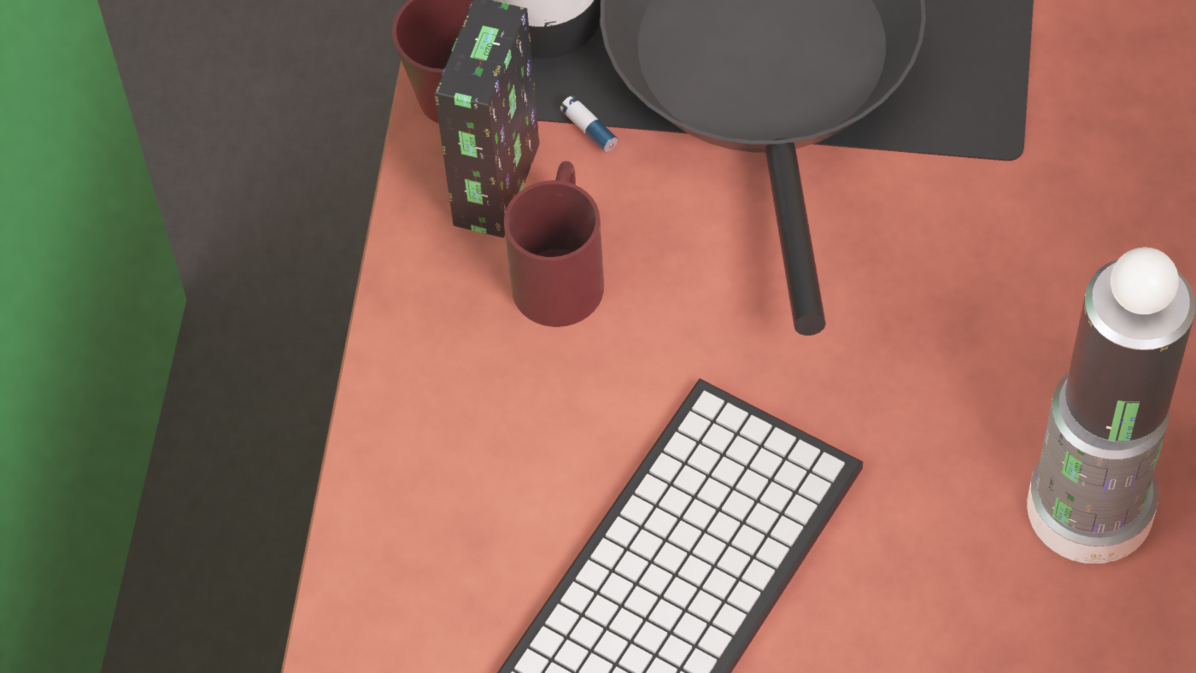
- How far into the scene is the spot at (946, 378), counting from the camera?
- 2.02 meters
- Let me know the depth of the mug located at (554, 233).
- 2.06 meters
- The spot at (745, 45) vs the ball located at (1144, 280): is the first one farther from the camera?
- yes
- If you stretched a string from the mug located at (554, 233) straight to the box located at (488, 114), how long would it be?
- 0.14 meters
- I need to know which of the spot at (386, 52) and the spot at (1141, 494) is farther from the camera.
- the spot at (386, 52)
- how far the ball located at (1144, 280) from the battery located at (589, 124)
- 0.55 meters
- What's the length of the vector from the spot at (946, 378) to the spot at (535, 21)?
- 0.41 meters
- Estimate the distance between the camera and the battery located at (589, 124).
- 2.12 meters
